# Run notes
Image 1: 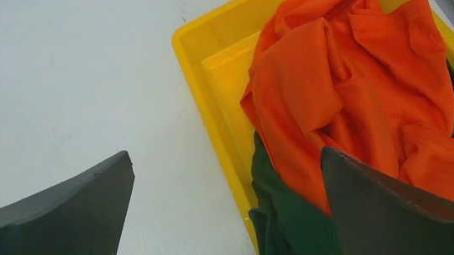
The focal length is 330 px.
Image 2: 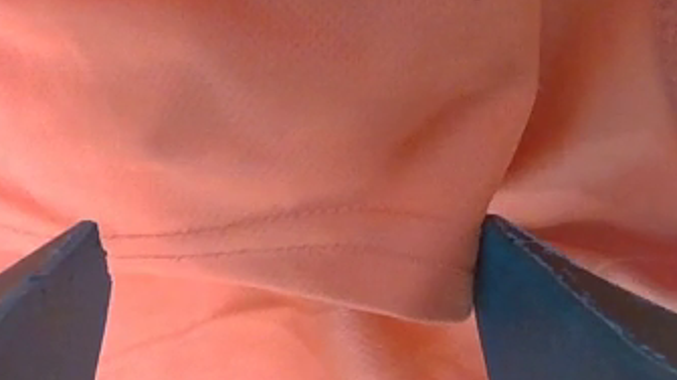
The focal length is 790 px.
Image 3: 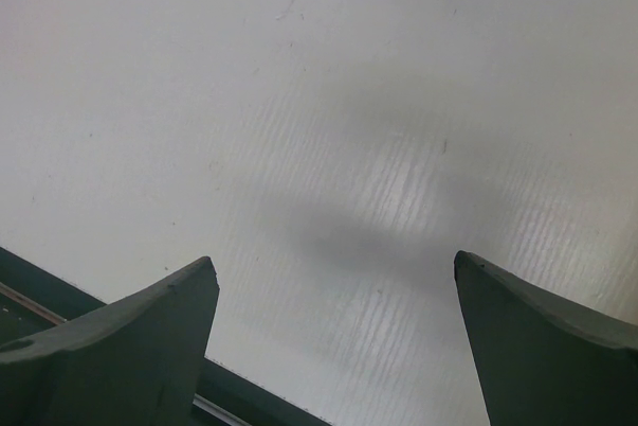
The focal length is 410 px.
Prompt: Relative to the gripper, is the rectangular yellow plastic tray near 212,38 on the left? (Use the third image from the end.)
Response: Yes

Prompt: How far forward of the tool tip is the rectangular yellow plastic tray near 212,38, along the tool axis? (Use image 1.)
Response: 262 mm

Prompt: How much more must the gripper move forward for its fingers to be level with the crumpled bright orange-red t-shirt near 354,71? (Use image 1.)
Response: 111 mm

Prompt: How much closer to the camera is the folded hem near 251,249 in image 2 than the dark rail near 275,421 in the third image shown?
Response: 88 mm

